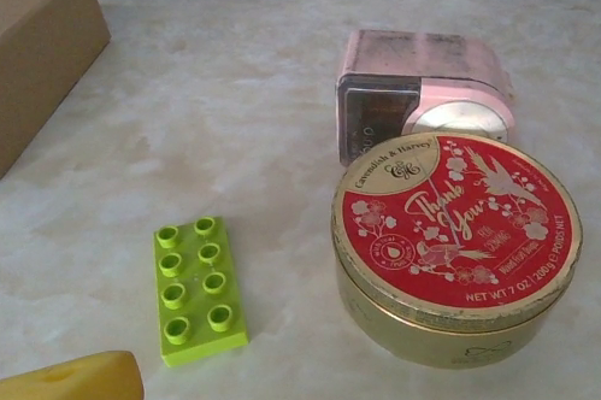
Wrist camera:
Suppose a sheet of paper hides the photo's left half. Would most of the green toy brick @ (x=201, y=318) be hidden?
yes
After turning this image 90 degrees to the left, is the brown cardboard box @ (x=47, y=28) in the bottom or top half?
bottom
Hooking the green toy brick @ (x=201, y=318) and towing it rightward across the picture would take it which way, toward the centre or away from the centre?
toward the centre
